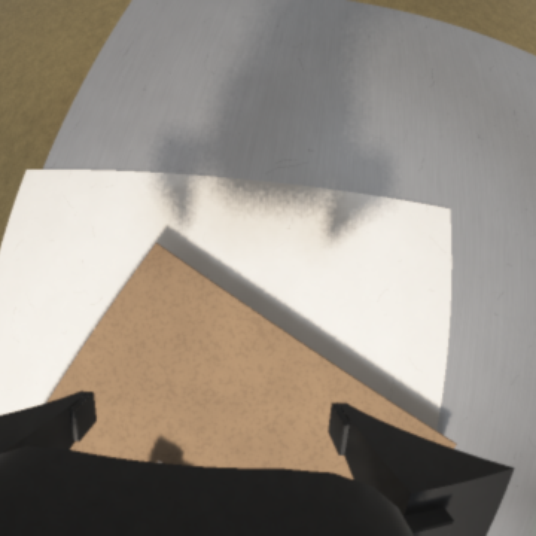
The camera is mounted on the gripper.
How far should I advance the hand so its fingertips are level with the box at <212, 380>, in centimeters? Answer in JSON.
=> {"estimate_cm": 9.7}
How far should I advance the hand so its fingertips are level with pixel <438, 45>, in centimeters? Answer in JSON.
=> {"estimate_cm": 19.7}
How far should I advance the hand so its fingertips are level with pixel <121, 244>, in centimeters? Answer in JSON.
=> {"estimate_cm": 15.5}
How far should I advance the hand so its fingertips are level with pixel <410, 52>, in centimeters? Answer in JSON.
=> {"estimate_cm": 19.5}
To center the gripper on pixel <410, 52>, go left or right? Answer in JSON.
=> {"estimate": "right"}
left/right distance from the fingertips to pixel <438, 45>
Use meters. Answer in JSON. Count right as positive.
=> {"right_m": 0.230}
